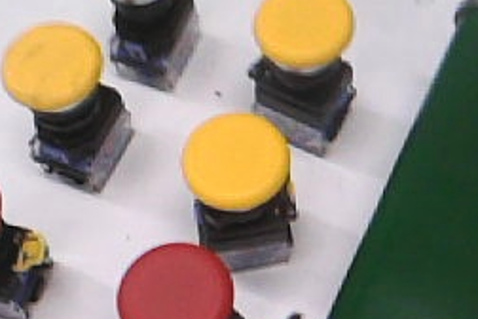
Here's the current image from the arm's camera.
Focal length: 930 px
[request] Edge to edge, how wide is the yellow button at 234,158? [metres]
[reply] Approximately 0.037 m.
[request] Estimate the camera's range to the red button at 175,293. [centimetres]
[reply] It's 30.3 cm away.
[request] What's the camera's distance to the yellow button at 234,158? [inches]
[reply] Maybe 12.7 in.
